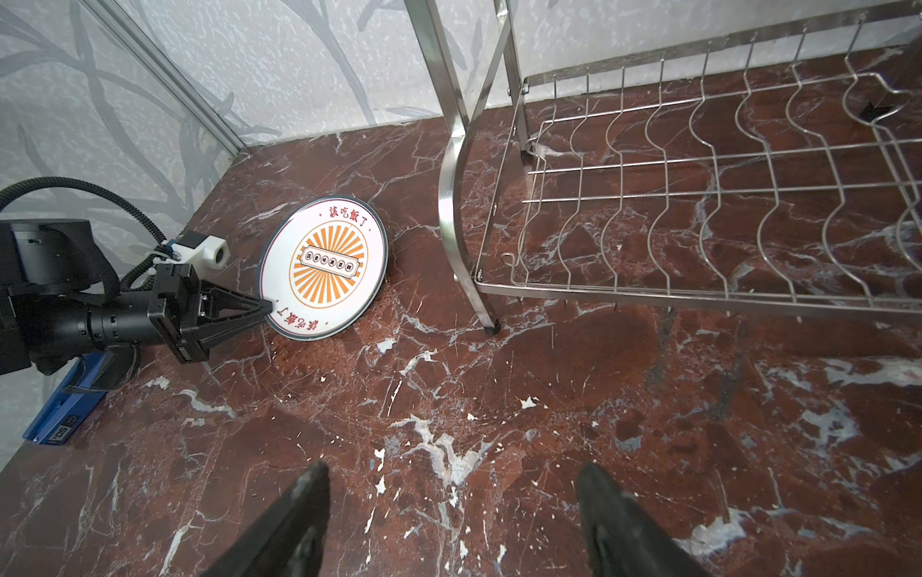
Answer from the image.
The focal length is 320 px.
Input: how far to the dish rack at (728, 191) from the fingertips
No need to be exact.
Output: 36 centimeters
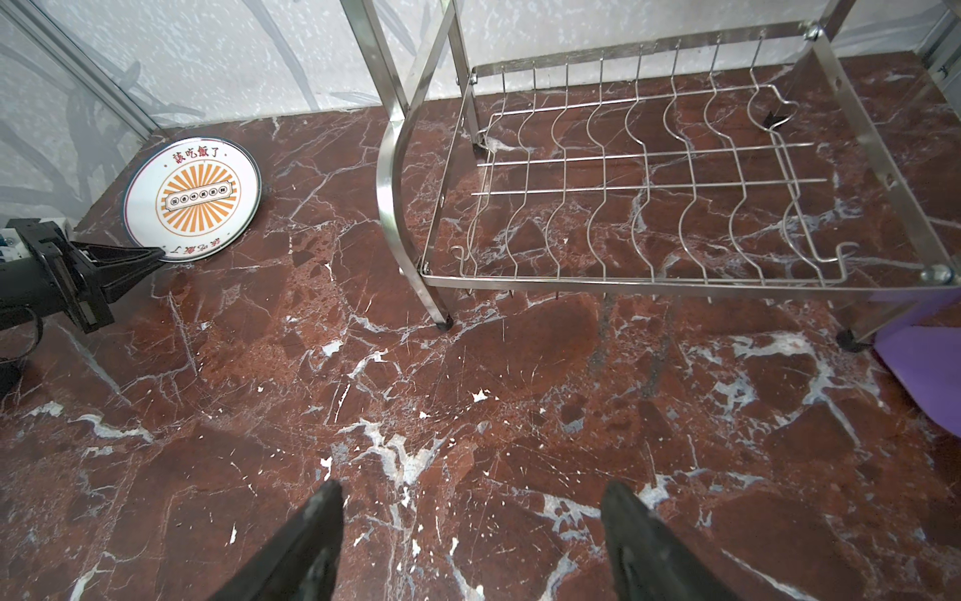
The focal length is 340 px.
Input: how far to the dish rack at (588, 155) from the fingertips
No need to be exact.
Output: 38 centimeters
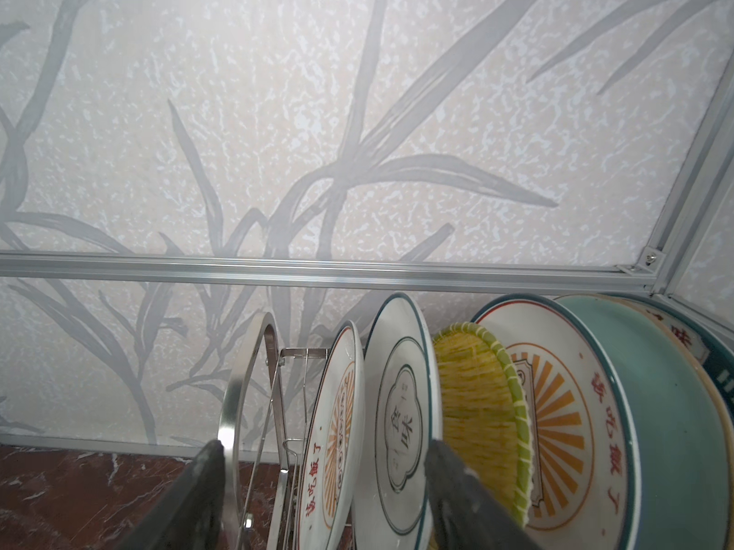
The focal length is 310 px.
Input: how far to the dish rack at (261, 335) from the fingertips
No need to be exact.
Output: 19 centimeters
